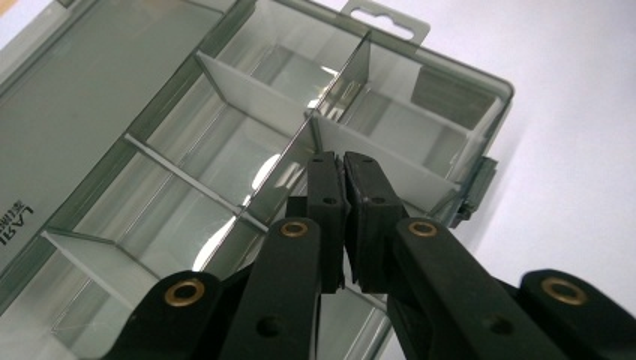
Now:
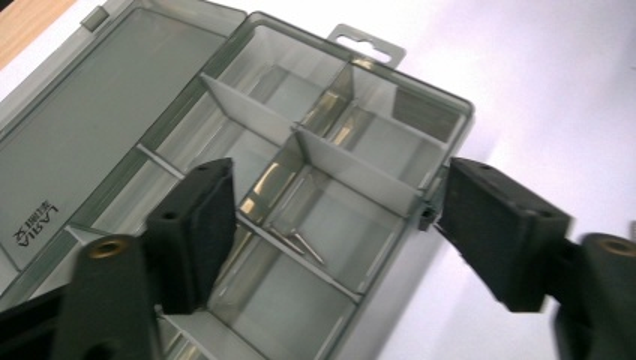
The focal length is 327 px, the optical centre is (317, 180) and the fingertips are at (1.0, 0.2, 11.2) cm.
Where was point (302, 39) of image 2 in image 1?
[312, 14]
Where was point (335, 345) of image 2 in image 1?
out of view
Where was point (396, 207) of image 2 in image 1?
[421, 202]
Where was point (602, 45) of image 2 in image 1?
out of view
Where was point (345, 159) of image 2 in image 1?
[368, 150]
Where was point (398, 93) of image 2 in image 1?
[421, 74]
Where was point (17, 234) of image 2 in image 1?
out of view
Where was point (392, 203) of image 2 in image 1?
[417, 198]
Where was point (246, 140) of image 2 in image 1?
[247, 129]
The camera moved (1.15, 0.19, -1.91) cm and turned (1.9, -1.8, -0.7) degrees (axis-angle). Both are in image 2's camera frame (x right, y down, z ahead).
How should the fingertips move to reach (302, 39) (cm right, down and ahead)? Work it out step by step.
In image 1: (312, 14)
Lens distortion: small
Corrected for the turn = (312, 14) rotated by (-1.9, 1.8, 0.7) degrees = (324, 27)
Disparity in x = 324 − 302 = 22 px
Pixels from centre = 324 − 317 = 7 px
Depth = (focal length × move right − pixels from centre × move ahead) / disparity = (327 × 1.15 − 7 × (-1.91)) / 22 = (376.05 − (-13.37)) / 22 = 389.42 / 22 = 17.7 cm
Right of the camera = (x − centre x) × depth / focal length = (302 − 317) × 17.7 / 327 = -0.8 cm
Down from the camera = (y − centre y) × depth / focal length = (39 − 180) × 17.7 / 327 = -7.6 cm
From the fingertips = (right, down, depth) − fingertips = (-0.8, -7.6, 17.7) − (1.0, 0.2, 11.2) = (-1.8, -7.8, 6.5) cm
Between the fingers? no
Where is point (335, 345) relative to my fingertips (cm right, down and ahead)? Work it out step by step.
In image 1: out of view, so can't triangulate
Depth by eye ≈ 11.9 cm
Right of the camera = (x − centre x) × depth / focal length = (335 − 317) × 11.9 / 327 = 0.7 cm
Down from the camera = (y − centre y) × depth / focal length = (345 − 180) × 11.9 / 327 = 6.0 cm
From the fingertips = (right, down, depth) − fingertips = (0.7, 6.0, 11.9) − (1.0, 0.2, 11.2) = (-0.3, 5.8, 0.7) cm
Between the fingers? no
